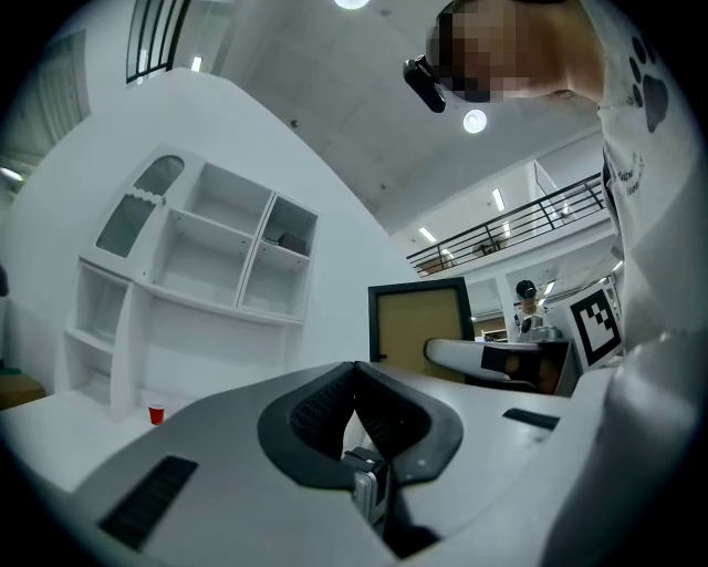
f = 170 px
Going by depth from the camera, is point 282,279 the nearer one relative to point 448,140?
Yes
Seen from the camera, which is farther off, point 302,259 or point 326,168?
The farther one is point 326,168.
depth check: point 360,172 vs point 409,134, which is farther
point 360,172
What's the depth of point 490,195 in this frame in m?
The camera is 3.03 metres from point 490,195.
